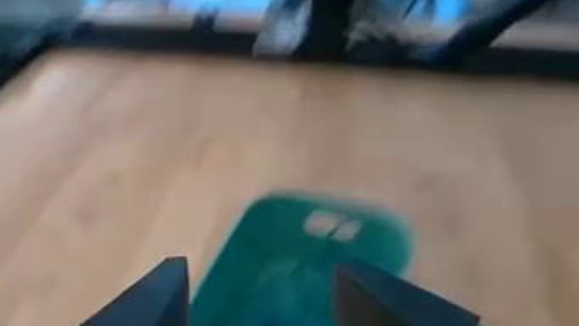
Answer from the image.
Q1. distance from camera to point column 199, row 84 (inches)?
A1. Maybe 24.9in.

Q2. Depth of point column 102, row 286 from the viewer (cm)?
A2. About 36.1cm.

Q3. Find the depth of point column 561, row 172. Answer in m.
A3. 0.522m from the camera.

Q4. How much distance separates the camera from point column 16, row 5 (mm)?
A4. The depth is 3222mm.

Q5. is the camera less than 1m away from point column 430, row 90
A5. yes

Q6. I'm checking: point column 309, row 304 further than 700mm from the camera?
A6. no

